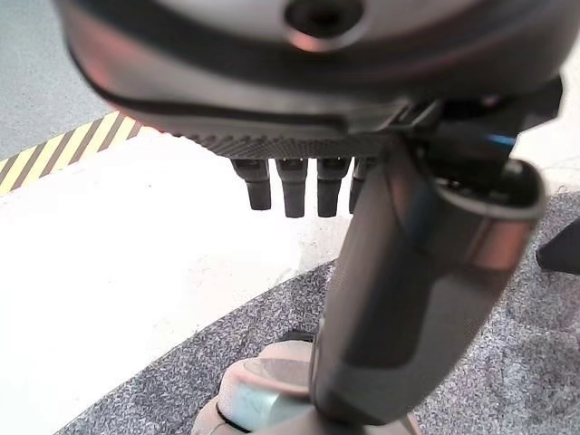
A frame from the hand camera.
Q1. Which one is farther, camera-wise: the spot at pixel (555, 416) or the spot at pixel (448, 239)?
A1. the spot at pixel (555, 416)

